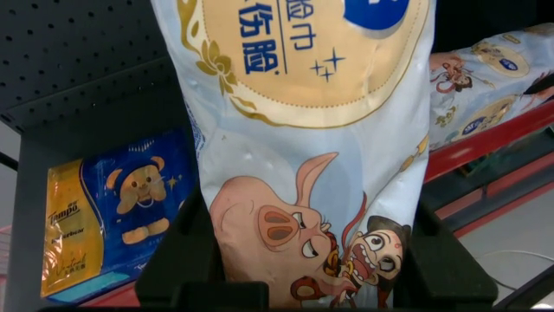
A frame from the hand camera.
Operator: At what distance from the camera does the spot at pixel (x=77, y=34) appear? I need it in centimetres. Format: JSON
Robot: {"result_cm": 38.4}
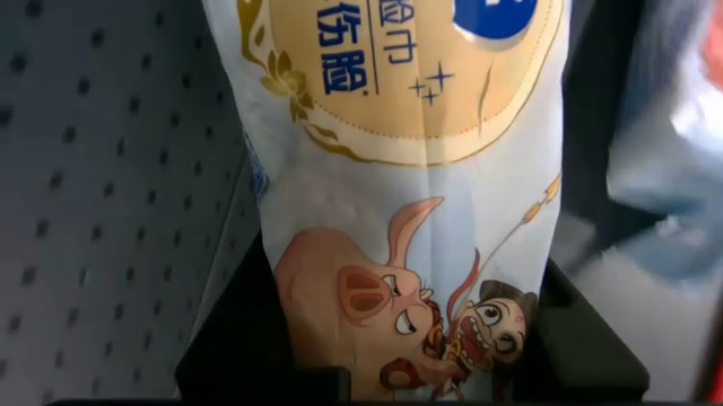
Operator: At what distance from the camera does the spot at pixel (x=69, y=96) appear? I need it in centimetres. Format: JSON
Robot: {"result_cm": 19.4}
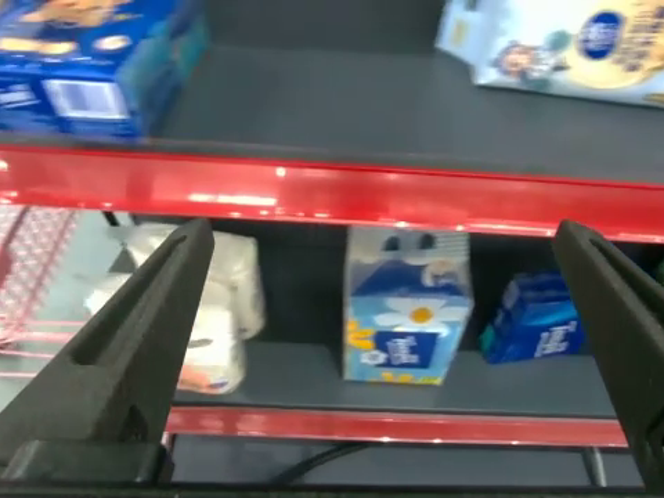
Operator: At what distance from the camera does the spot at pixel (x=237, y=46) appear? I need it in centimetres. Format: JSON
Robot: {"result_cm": 39.8}
